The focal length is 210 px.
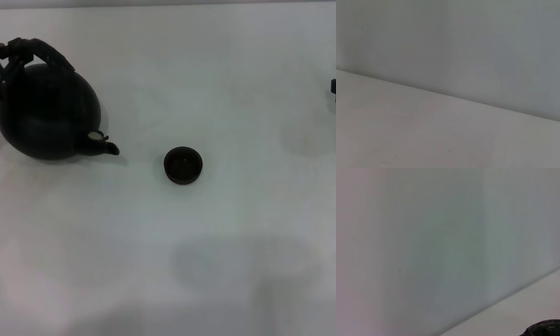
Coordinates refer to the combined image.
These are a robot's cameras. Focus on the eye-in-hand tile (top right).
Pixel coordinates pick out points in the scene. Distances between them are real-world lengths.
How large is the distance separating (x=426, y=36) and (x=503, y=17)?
5.15 inches

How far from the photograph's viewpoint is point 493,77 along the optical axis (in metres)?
0.358

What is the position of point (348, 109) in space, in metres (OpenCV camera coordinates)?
(-0.173, 0.042, 0.362)

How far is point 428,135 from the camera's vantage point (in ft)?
1.001

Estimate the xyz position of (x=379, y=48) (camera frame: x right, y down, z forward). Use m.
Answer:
(-0.138, -0.070, 0.414)

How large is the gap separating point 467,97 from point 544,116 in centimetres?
13.6

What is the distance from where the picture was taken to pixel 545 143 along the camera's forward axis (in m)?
0.297

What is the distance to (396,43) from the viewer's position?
1.287ft

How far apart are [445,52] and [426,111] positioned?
0.107 meters

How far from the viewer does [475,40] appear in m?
0.336

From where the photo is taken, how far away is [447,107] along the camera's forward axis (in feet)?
1.220

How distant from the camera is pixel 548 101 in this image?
349 mm

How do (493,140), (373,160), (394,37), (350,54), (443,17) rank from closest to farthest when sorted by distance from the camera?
(373,160) < (493,140) < (443,17) < (394,37) < (350,54)

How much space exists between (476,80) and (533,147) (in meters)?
0.142

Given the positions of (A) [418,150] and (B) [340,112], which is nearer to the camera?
(A) [418,150]

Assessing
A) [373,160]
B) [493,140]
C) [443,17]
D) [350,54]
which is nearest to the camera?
[373,160]

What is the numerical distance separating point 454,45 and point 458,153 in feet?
0.568

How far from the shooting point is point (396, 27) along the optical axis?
376mm

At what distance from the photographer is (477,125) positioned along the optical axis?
0.328m

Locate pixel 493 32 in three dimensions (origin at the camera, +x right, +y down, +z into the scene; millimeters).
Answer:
(64, -78, 321)

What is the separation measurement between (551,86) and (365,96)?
0.323m

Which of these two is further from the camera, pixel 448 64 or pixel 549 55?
pixel 448 64

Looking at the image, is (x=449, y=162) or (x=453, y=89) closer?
(x=449, y=162)
